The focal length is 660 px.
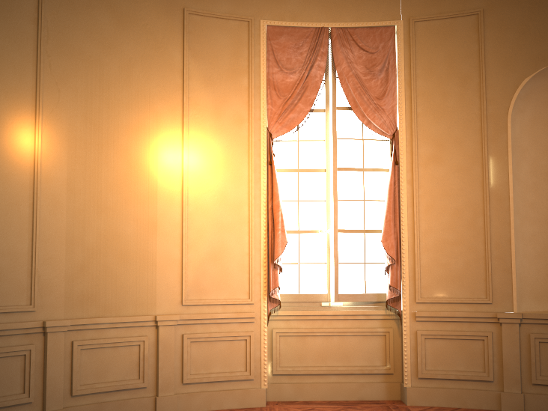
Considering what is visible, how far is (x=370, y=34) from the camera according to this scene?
6.71 m

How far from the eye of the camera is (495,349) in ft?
19.9

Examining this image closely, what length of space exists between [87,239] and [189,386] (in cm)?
164

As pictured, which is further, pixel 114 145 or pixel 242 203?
pixel 242 203

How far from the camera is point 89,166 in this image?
573 cm

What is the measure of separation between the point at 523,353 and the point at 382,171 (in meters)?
2.19

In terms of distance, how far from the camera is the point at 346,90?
6.66 m

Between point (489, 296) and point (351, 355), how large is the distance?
146cm

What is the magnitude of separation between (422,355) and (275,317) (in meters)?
1.47

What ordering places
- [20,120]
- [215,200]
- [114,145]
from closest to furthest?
[20,120]
[114,145]
[215,200]

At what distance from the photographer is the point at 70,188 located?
5.60m

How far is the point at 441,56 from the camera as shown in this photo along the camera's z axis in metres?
6.52

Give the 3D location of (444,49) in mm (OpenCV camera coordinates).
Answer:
(1667, -1531, 6520)

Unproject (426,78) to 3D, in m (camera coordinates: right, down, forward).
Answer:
(1.50, -1.24, 6.54)

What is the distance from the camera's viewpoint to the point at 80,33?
5781 mm

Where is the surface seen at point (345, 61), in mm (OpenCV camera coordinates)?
(716, -1445, 6671)

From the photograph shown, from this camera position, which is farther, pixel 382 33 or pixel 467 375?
pixel 382 33

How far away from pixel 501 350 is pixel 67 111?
4402mm

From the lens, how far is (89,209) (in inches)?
224

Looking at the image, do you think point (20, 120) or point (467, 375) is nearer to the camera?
point (20, 120)

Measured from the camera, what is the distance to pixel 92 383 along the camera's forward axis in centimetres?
559

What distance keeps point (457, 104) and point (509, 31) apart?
0.82 metres

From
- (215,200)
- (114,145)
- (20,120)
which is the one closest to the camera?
(20,120)
